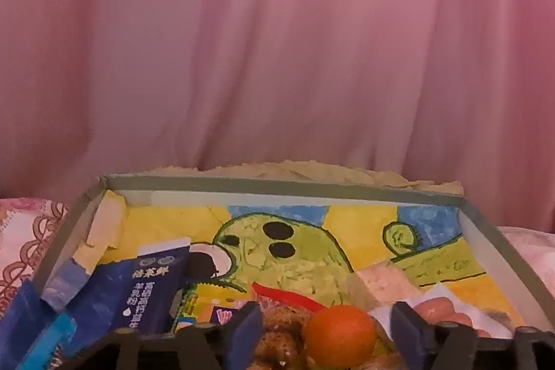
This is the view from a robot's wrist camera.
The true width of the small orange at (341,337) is 3.5 cm.
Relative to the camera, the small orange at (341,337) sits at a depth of 16.6 cm.
